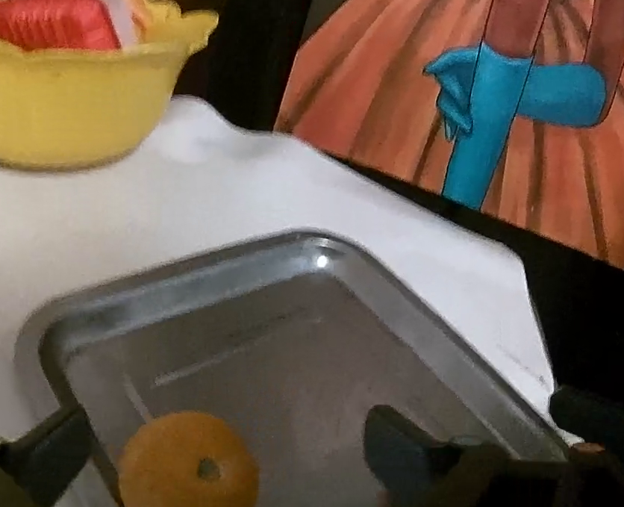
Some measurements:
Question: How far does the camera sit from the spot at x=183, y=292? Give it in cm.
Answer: The spot at x=183, y=292 sits about 26.7 centimetres away.

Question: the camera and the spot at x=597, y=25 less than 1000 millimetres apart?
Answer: yep

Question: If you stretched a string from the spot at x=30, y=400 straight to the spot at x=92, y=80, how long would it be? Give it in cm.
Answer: ~18.0 centimetres

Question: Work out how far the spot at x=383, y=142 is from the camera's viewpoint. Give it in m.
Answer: I'd say 0.729 metres.

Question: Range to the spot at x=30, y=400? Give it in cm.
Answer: It's roughly 19.2 centimetres from the lens.

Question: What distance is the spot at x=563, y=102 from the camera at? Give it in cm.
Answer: Its depth is about 67.0 centimetres.

